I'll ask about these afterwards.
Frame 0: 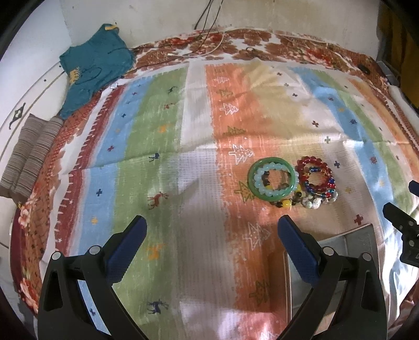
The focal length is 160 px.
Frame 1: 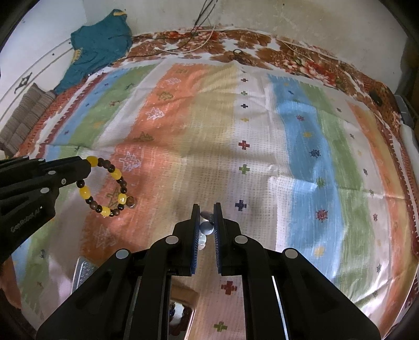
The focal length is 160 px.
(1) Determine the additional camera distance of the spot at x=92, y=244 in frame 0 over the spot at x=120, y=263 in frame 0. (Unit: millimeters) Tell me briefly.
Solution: By about 131 mm.
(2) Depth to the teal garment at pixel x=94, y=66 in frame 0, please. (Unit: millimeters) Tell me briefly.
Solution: About 474 mm from the camera.
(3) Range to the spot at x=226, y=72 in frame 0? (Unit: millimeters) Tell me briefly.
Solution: Depth: 426 mm.
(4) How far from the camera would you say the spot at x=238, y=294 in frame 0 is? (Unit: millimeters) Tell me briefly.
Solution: 156 mm, roughly.
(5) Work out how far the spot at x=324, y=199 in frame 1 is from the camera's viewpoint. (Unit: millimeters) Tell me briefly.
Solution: 217 mm.
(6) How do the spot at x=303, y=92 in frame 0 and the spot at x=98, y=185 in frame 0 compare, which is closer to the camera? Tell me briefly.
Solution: I'd say the spot at x=98, y=185 in frame 0.
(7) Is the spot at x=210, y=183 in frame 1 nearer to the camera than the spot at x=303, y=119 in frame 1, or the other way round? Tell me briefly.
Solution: It's the spot at x=210, y=183 in frame 1.
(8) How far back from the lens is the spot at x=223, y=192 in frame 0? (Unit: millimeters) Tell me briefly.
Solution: It's 237 mm away.
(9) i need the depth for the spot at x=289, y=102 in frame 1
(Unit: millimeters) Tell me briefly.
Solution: Roughly 350 mm from the viewpoint.
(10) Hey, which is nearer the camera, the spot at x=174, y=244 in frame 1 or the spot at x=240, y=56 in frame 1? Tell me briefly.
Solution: I'd say the spot at x=174, y=244 in frame 1.
